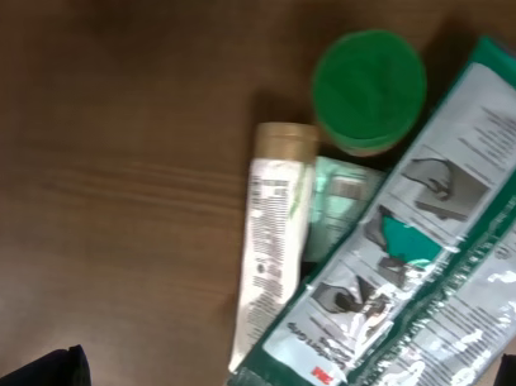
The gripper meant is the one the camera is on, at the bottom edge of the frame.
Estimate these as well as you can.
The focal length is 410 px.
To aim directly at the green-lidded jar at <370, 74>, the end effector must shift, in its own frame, up.
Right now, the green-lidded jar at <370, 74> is 200 mm from the gripper tips.
